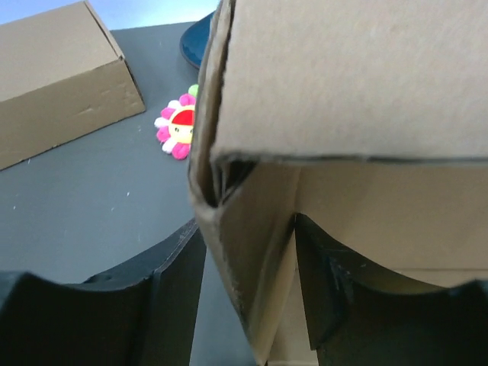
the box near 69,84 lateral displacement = Left: 17.1 cm.
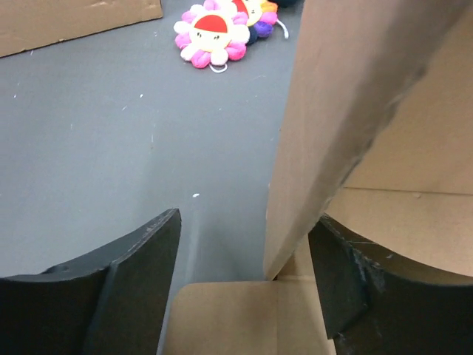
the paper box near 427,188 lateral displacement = Right: 11.9 cm.
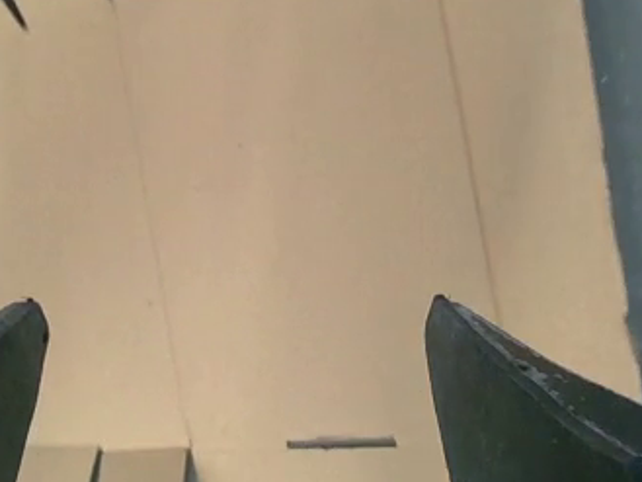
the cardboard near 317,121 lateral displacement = Right: 3.6 cm.
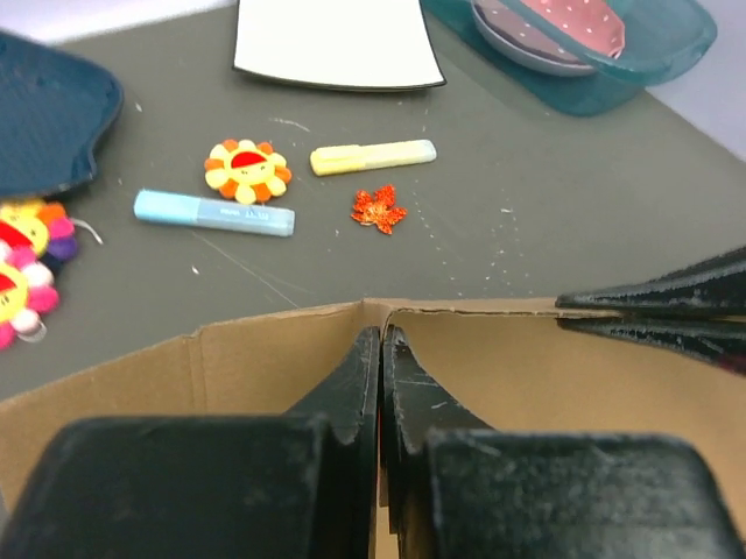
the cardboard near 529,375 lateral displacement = Right: 6.6 cm.
